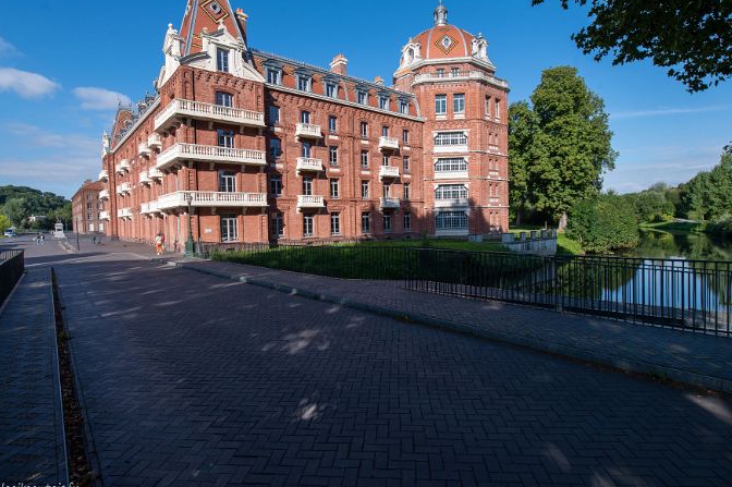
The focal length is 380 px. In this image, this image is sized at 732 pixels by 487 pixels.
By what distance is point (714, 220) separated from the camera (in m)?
55.9

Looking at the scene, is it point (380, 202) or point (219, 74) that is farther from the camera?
point (380, 202)

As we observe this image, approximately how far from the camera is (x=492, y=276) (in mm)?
10913

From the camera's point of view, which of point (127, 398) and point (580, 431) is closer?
point (580, 431)

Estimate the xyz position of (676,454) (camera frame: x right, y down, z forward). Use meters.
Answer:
(2.81, 1.90, 3.57)

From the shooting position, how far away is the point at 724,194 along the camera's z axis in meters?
60.1

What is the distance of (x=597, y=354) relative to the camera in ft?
19.4

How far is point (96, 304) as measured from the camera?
10542mm

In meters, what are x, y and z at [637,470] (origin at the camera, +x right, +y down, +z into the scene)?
(2.31, 1.92, 3.35)

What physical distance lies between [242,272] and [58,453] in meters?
12.5

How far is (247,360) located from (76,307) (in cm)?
711

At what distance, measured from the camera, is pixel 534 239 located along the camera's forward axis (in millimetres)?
32751

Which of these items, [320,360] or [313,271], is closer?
[320,360]

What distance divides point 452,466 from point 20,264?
20868 mm

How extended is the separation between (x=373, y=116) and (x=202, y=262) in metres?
23.4

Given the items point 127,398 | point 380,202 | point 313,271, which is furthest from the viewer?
point 380,202

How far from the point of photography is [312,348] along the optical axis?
6.65m

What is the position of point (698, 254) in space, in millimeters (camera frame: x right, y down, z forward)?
(29575, 911, 34678)

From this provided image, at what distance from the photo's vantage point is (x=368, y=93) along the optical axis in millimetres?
37354

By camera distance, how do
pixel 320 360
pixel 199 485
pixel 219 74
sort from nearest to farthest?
pixel 199 485, pixel 320 360, pixel 219 74

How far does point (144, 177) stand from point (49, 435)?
124ft

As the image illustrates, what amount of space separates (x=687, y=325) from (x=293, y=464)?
7.85 m

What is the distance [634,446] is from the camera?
371 cm
